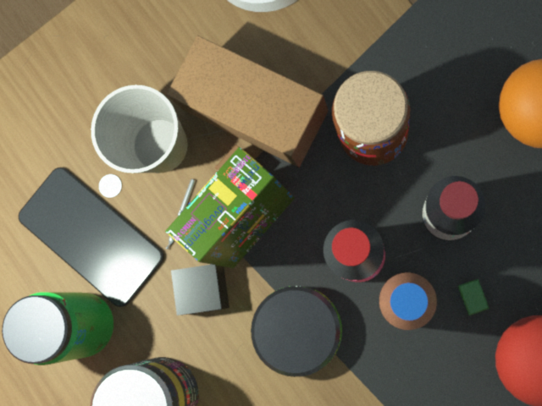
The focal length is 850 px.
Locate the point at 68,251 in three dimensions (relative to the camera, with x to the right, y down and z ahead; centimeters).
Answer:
(-20.6, 4.9, 86.8)

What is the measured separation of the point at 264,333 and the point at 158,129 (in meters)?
0.236

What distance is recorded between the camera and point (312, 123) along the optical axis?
0.806 metres

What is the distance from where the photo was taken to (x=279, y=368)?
2.616ft

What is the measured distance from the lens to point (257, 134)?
0.790m

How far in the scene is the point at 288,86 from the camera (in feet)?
2.593

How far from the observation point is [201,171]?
2.840 ft

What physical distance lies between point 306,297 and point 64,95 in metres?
0.334

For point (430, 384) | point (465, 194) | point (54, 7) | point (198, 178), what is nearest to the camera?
point (465, 194)

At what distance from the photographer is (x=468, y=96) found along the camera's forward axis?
2.738 feet

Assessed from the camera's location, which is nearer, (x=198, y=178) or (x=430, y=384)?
(x=430, y=384)

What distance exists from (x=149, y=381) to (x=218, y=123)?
25.3cm

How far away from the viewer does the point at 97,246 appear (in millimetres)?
864

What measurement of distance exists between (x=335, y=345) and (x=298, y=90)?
9.44 inches

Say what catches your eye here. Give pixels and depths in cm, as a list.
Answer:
- bottle (453, 208): 69.3 cm
- phone (91, 237): 86.6 cm
- box (248, 101): 79.4 cm
- block (200, 289): 80.9 cm

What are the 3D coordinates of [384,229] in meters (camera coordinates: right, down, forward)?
(0.111, 0.026, 0.832)

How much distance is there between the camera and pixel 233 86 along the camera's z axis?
31.41 inches
